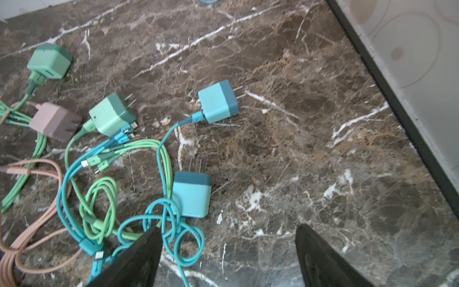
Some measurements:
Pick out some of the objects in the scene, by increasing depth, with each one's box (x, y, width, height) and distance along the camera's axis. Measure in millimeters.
- blue charging cable: [112, 111, 93, 176]; 168 mm
- blue charger adapter: [172, 171, 40, 47]; 179 mm
- blue charging cable: [57, 125, 76, 156]; 179 mm
- green charging cable: [79, 139, 94, 104]; 189 mm
- blue charger adapter: [198, 80, 41, 44]; 207 mm
- green charger adapter: [89, 93, 48, 44]; 214 mm
- green charging cable: [64, 120, 32, 91]; 222 mm
- green charger adapter: [27, 44, 46, 35]; 251 mm

